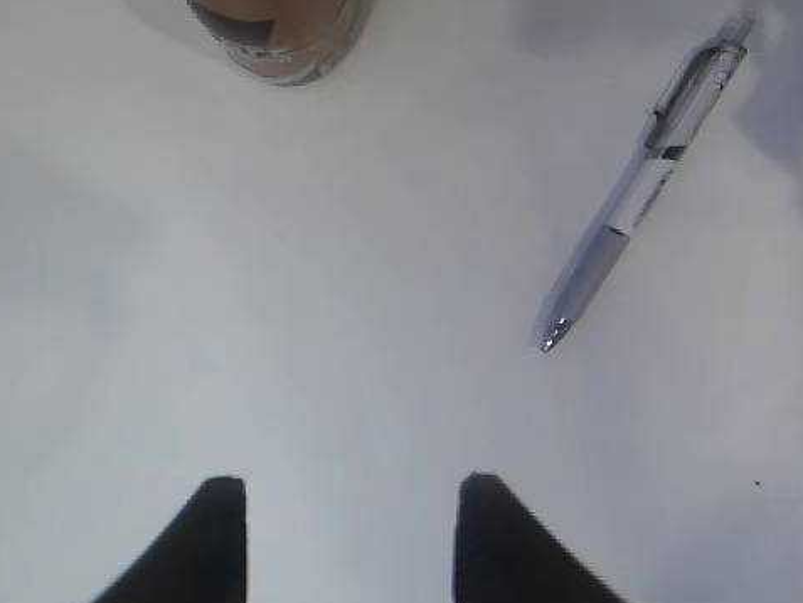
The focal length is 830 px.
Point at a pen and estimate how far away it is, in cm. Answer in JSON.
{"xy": [709, 68], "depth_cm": 32.1}
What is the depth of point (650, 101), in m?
0.332
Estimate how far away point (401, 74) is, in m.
0.339
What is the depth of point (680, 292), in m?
0.337
